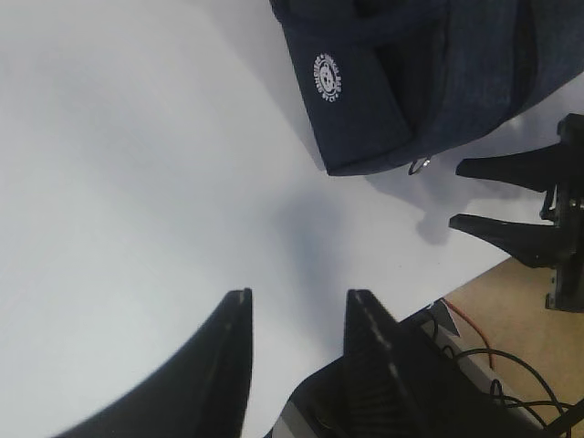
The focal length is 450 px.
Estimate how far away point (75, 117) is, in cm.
33.3
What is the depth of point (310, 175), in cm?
37.8
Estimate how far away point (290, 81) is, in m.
0.37
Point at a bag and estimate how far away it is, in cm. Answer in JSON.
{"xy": [411, 74], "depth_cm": 25.3}
